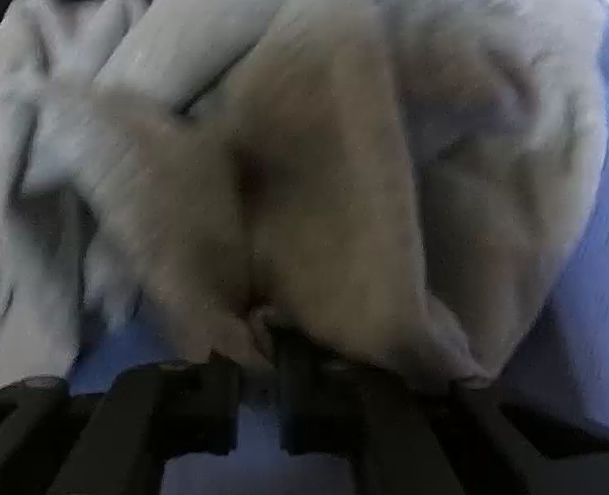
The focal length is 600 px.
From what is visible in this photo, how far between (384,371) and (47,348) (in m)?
0.11

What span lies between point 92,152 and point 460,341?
8.1 centimetres

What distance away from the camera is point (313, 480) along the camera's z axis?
12.6cm

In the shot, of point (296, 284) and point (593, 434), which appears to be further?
point (296, 284)

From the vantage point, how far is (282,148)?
11.6 centimetres

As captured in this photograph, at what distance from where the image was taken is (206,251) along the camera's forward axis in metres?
0.12

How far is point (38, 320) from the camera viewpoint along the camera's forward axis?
163 mm

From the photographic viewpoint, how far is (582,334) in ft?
0.39

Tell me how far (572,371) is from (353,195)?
6.0 centimetres

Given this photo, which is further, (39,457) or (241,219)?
(241,219)

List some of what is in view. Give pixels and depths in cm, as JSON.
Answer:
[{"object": "pants", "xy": [268, 129], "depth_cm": 11.7}]

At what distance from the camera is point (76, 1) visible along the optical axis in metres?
0.29

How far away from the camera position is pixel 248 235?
0.12 metres

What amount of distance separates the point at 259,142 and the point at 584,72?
0.07m

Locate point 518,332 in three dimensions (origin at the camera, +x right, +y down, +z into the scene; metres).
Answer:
(0.041, 0.017, 0.111)

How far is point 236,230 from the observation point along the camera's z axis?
0.12 metres

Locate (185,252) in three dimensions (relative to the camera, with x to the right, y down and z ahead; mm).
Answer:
(-23, 1, 115)
